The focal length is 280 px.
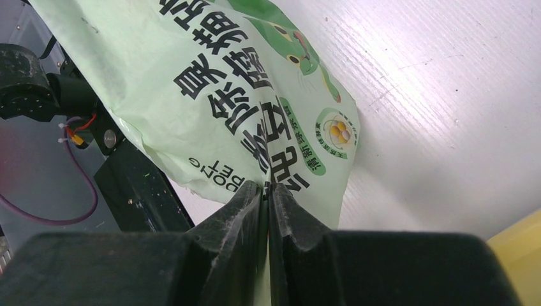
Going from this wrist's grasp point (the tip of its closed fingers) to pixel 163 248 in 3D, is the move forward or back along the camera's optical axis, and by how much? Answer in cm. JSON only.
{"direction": "back", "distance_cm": 11.7}

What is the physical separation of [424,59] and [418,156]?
0.089 meters

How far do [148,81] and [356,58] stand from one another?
20.6 centimetres

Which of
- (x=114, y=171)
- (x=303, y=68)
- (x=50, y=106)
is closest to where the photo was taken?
(x=303, y=68)

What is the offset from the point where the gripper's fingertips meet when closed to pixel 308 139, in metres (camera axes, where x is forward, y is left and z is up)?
(0.021, -0.027, 0.026)

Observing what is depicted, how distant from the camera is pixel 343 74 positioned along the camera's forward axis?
0.282m

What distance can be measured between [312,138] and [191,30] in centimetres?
9.4

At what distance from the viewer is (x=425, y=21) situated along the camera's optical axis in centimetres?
24.6

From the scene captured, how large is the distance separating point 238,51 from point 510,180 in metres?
0.244

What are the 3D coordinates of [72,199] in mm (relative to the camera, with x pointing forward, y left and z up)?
(513, 369, -90)

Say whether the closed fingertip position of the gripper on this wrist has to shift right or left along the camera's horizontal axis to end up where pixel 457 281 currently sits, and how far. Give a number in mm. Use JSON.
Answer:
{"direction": "right", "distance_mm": 24}

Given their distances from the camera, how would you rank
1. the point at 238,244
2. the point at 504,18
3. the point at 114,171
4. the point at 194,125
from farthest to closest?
the point at 114,171 > the point at 504,18 > the point at 194,125 > the point at 238,244

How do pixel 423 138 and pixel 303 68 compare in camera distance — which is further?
pixel 423 138

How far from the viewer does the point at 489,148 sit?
9.08 inches

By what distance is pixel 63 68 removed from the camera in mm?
491

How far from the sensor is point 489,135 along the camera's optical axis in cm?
23.0

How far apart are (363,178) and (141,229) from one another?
1.128 feet

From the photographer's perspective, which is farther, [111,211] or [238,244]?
[111,211]

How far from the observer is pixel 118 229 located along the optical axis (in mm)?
453

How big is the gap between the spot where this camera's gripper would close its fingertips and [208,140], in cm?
3.8

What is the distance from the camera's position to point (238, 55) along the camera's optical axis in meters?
0.146

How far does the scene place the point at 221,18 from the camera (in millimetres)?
155

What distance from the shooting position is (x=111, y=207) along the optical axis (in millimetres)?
457

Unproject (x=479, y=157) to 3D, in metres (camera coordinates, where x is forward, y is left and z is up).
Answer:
(0.234, -0.182, -0.005)

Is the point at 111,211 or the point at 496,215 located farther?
the point at 111,211

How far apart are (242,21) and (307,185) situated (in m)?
0.104

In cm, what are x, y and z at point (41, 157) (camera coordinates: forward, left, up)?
(55.7, 46.6, -1.2)
